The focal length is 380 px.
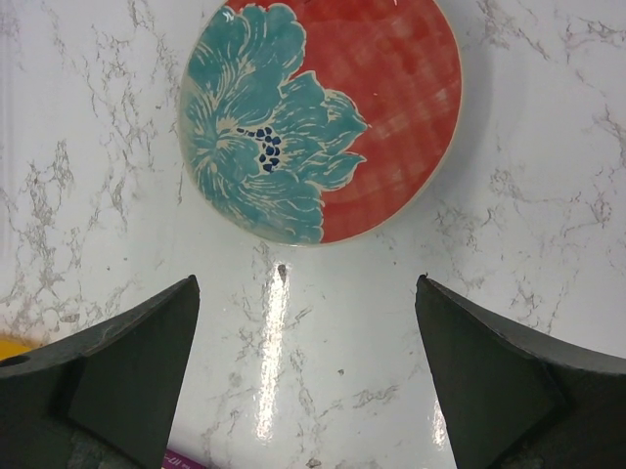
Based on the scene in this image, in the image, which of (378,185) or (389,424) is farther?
(389,424)

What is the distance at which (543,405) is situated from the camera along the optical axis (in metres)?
0.068

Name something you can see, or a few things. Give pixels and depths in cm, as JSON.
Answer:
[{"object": "teal-and-red plate", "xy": [318, 122], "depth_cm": 28.8}]

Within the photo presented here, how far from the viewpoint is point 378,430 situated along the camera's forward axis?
0.302m

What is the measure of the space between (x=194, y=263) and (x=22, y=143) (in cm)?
25.2

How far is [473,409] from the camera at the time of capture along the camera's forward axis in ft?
0.320

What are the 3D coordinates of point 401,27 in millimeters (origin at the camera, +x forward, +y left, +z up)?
(264, -63, 144)

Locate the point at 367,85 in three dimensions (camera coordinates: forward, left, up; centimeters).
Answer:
(27.7, -4.1, 10.9)

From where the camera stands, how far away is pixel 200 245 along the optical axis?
1.150 feet

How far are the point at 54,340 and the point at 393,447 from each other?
352 mm

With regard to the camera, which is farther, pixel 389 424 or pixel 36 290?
pixel 36 290

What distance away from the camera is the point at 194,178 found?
0.298 meters

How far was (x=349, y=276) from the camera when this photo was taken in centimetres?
31.2

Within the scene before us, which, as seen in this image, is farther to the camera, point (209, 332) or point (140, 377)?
point (209, 332)

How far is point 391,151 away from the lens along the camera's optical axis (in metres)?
0.267

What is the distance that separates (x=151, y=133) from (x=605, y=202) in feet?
1.257

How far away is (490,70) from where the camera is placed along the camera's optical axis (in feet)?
0.939

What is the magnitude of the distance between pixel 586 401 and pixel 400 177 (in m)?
0.213
